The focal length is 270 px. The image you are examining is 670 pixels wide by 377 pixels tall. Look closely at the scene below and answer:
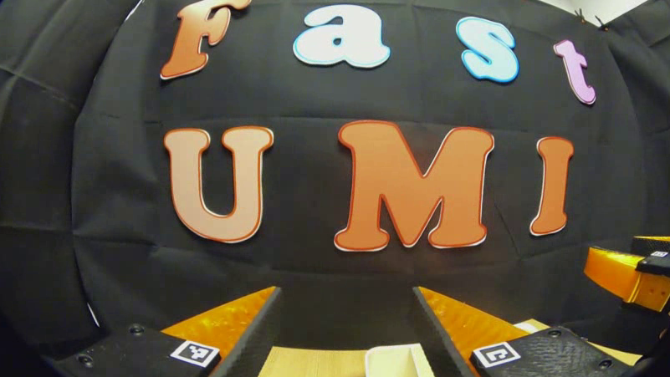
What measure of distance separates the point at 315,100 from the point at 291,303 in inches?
21.58

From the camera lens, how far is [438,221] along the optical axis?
0.541m

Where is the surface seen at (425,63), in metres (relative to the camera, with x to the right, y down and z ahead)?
(0.210, -0.328, 0.533)

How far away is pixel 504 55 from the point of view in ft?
1.649

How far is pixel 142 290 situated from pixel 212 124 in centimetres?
59.6

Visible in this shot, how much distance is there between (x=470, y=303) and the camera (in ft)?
1.870

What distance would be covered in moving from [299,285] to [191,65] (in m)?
0.679

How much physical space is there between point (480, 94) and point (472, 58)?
0.356 ft

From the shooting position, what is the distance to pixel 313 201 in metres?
0.563

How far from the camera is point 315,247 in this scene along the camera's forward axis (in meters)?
0.574

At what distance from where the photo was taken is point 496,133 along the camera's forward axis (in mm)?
520

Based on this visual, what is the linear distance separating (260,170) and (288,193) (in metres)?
0.082

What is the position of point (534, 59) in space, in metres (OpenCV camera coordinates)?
(0.552, -0.390, 0.502)

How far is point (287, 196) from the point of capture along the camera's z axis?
56.7cm

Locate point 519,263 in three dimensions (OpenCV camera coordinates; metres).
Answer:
(0.475, 0.238, 0.556)

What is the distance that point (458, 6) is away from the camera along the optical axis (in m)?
0.511

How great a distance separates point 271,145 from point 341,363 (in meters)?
0.659

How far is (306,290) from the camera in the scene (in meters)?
0.594
